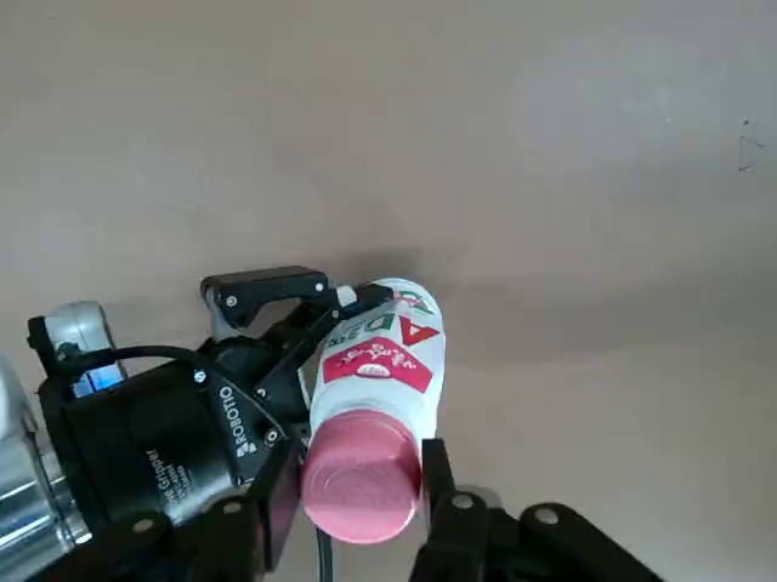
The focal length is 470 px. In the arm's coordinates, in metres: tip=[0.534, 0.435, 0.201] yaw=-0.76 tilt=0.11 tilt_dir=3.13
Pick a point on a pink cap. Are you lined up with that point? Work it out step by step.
Pink cap: pixel (362, 479)
Going straight down, the gripper lands at: (364, 457)
Gap right in the picture ≈ 0.001 m
Gap up in the picture ≈ -0.002 m
Picture right, in the arm's axes = (cos(yaw), sin(yaw)) = (cos(-0.76), sin(-0.76)) = (0.725, -0.689)
Picture up, in the arm's axes = (-sin(yaw), cos(yaw)) = (0.689, 0.725)
Move = gap right × picture right + gap up × picture up = 0.001 × (0.725, -0.689) + (-0.002) × (0.689, 0.725) = (-0.001, -0.002) m
Target = tip + move = (0.534, 0.435) + (-0.001, -0.002) = (0.533, 0.433) m
Length of the move = √((-0.001)² + (-0.002)²) = 0.002 m
Lined up (within 0.02 m)? 0.002 < 0.02, so yes
